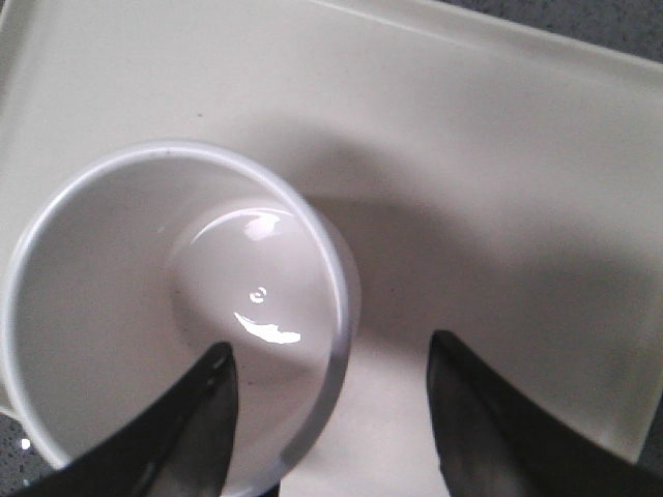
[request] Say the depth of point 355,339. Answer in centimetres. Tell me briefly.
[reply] From the lens, point 355,339 is about 20.9cm away.
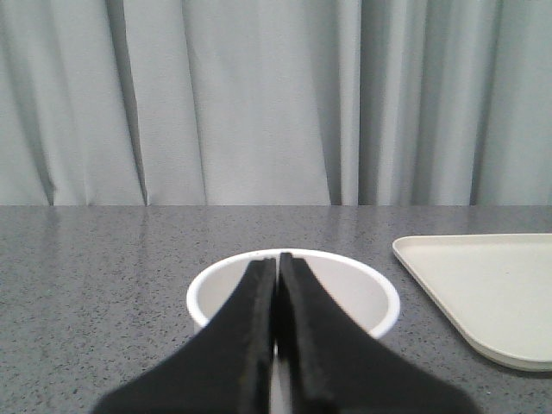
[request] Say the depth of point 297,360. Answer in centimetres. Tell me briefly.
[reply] From the lens, point 297,360 is about 7.5cm away.
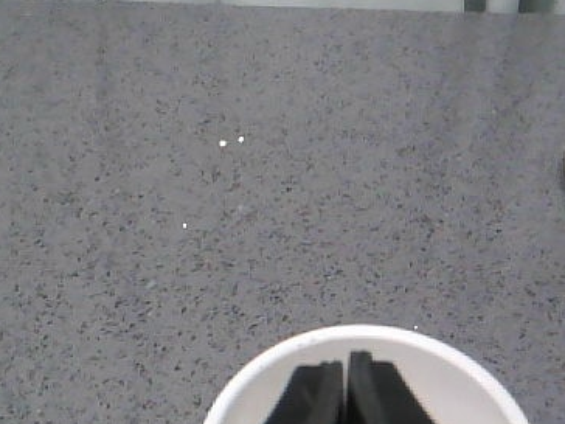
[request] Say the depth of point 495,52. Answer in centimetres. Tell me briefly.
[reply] From the lens, point 495,52 is about 53.7cm away.
